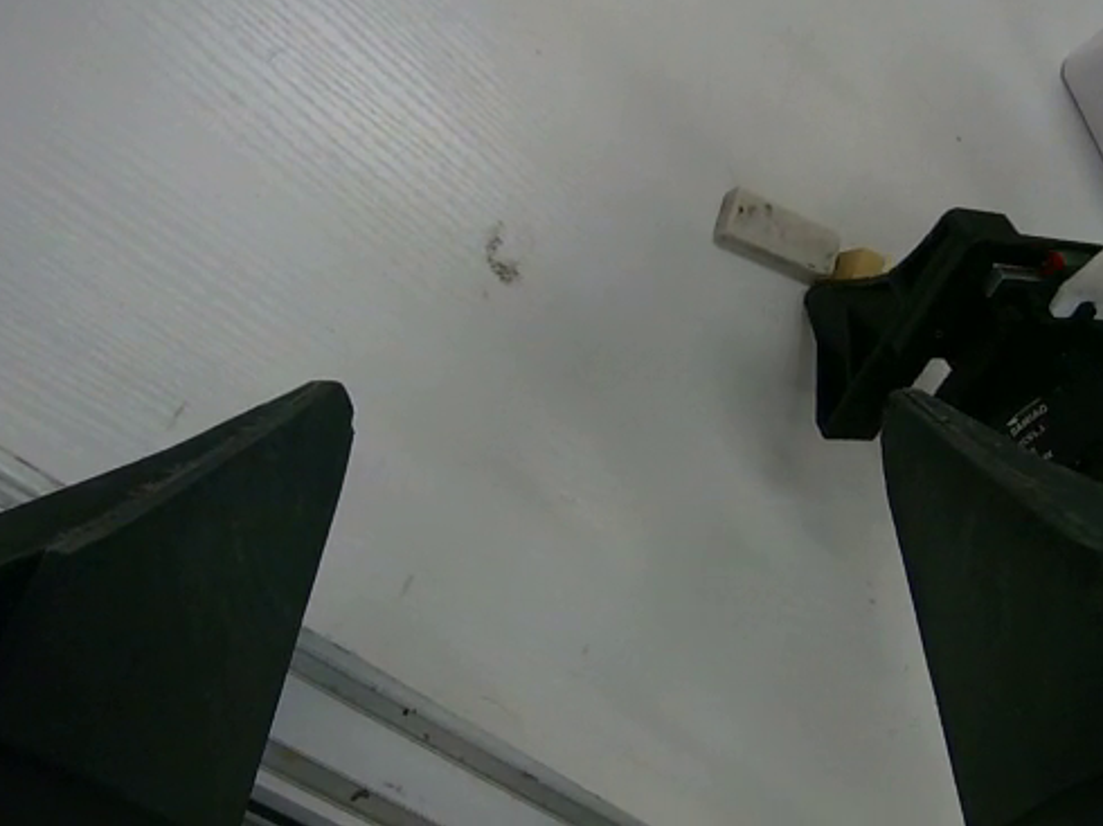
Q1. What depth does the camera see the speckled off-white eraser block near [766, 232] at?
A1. The camera is 0.36 meters from the speckled off-white eraser block near [766, 232].

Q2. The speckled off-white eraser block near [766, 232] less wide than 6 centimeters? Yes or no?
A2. Yes

